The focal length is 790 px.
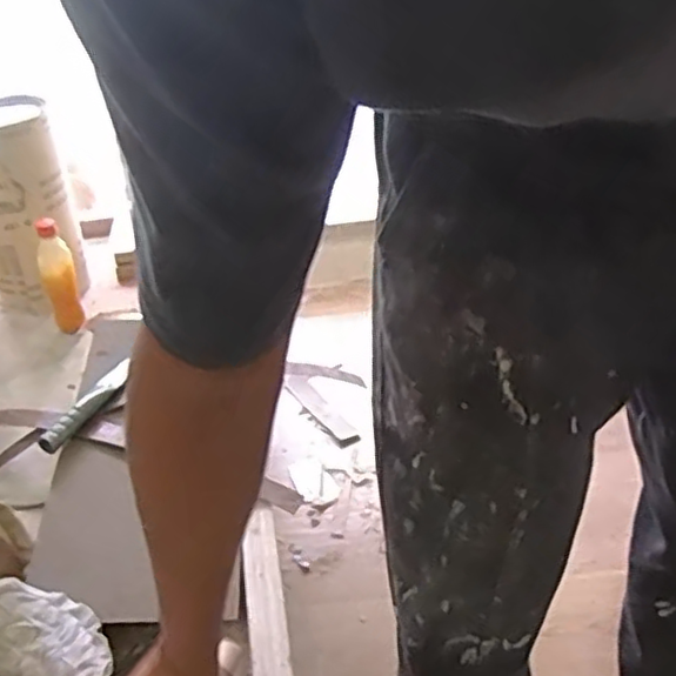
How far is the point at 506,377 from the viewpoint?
1.701ft

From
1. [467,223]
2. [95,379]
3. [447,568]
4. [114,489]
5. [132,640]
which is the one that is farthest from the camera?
[95,379]

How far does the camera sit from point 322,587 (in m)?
1.217

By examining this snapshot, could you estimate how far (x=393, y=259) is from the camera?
513 millimetres

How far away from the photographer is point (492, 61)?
25.6 centimetres

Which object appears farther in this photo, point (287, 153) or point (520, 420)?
point (520, 420)

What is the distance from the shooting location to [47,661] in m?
0.642

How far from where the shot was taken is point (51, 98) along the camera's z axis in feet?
4.423

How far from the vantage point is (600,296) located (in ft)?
1.694

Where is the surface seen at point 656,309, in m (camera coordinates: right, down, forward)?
(0.201, -0.015, 0.533)

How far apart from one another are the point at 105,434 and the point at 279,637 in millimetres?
334

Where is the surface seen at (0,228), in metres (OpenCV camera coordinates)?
(-0.512, -0.165, 1.169)

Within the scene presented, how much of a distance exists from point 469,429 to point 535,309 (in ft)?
0.288

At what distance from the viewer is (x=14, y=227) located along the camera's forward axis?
1162 millimetres

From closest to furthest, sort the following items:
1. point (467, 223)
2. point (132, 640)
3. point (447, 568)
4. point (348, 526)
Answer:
point (467, 223) → point (447, 568) → point (132, 640) → point (348, 526)

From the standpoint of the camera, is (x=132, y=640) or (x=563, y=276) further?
(x=132, y=640)

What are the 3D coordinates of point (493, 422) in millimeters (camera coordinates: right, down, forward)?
(101, 57, 528)

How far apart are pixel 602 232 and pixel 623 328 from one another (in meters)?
0.074

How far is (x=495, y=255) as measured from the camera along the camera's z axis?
1.622 ft

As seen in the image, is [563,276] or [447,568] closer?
[563,276]

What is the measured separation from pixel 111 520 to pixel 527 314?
0.492m

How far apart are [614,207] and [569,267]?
0.133ft

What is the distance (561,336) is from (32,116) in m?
0.919
